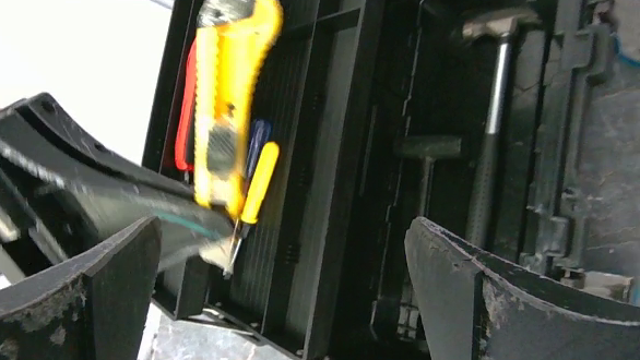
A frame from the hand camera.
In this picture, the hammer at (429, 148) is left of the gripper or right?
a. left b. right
b
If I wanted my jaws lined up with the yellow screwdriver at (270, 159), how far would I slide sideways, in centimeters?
Left by 1.3 centimeters
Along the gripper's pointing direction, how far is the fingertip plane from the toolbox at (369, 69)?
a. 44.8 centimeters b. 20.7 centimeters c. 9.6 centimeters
b
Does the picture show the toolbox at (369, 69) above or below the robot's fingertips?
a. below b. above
b
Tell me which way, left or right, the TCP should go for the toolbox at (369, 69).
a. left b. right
b
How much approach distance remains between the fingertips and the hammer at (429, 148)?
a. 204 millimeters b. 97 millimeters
a
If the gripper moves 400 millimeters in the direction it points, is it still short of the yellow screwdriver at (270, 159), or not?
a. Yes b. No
b
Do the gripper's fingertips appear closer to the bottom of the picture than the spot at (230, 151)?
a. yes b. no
a
